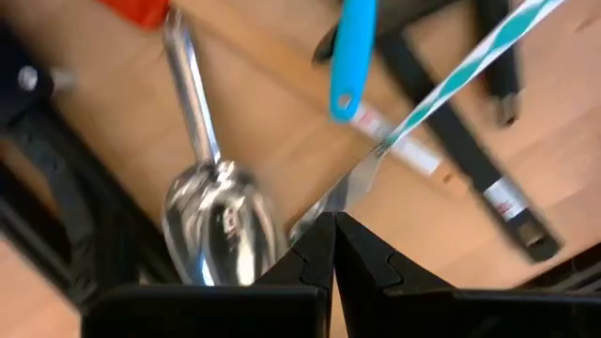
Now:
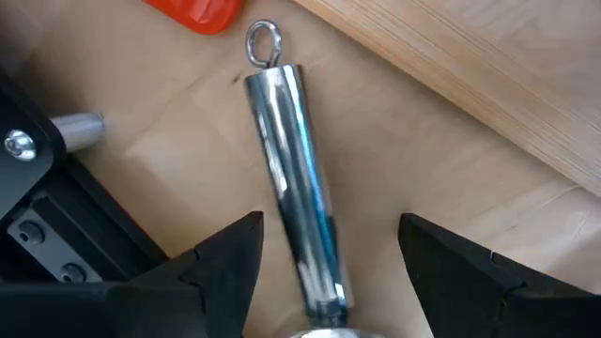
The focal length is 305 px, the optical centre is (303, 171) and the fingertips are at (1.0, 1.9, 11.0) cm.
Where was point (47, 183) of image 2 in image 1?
[32, 110]
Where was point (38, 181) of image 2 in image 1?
[31, 104]
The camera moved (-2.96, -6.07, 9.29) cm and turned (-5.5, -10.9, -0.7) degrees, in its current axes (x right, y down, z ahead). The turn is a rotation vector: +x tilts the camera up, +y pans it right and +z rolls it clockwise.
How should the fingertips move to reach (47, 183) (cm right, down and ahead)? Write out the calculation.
In image 1: (32, 110)
Lens distortion: small
Without the rotation = (32, 110) rotated by (5.5, 10.9, 0.7) degrees = (118, 86)
Disparity in y = 86 − 183 = -97 px
Pixels from centre = 86 − 171 = -85 px
Depth = (focal length × move down − pixels from centre × move ahead) ÷ disparity = (305 × (-6.07) − (-85) × 9.29) ÷ (-97) = (-1851.35 − (-789.65)) ÷ (-97) = -1061.7 ÷ (-97) = 10.9 cm
Right of the camera ≈ -9.3 cm
Down from the camera ≈ 0.4 cm
Offset = (right, down, depth) − fingertips = (-9.3, 0.4, 10.9) − (1.0, 1.9, 11.0) = (-10.3, -1.5, -0.1) cm
If I closed now, would that point be between the fingertips? no
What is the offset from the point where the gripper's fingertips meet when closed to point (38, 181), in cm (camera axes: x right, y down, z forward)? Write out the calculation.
In image 1: (31, 104)
Lens distortion: small
Without the rotation = (31, 104) rotated by (5.5, 10.9, 0.7) degrees = (117, 81)
Disparity in y = 81 − 181 = -100 px
Pixels from centre = 81 − 171 = -90 px
Depth = (focal length × move down − pixels from centre × move ahead) ÷ disparity = (305 × (-6.07) − (-90) × 9.29) ÷ (-100) = (-1851.35 − (-836.1)) ÷ (-100) = -1015.25 ÷ (-100) = 10.2 cm
Right of the camera = (x − centre x) × depth ÷ focal length = (38 − 303) × 10.2 ÷ 305 = -8.9 cm
Down from the camera = (y − centre y) × depth ÷ focal length = (181 − 171) × 10.2 ÷ 305 = 0.3 cm
Offset = (right, down, depth) − fingertips = (-8.9, 0.3, 10.2) − (1.0, 1.9, 11.0) = (-9.9, -1.6, -0.8) cm
If I closed now, would that point be between the fingertips? no
